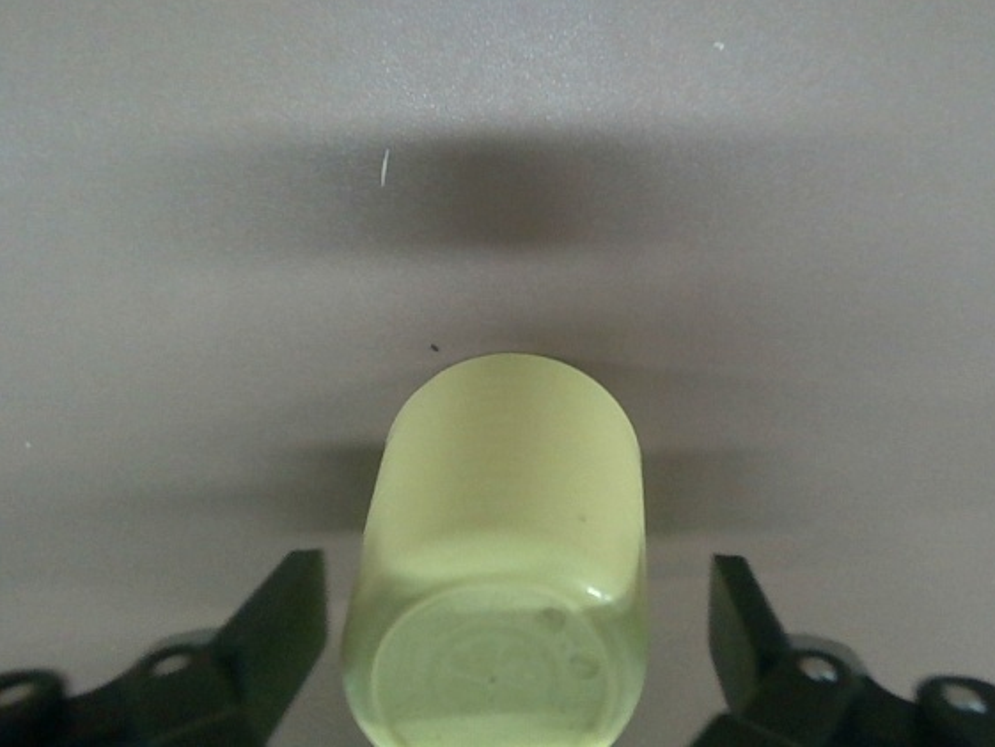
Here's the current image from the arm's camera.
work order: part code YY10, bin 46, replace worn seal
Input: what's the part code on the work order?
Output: it's YY10
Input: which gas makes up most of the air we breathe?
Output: nitrogen
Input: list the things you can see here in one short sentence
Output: there's a pale yellow cup-like object, two dark gripper jaws and a grey surface with a few specks on it.
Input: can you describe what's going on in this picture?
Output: a pale yellow-green, cup-like object sits on a plain greyish surface with its round base facing the camera. the dark jaws of a gripper are open on either side of it. there are soft shadows and a few tiny specks on the surface.
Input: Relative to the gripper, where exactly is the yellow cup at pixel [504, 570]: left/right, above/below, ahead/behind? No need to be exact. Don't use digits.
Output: left: zero centimetres / up: two centimetres / back: five centimetres
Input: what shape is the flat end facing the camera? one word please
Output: round
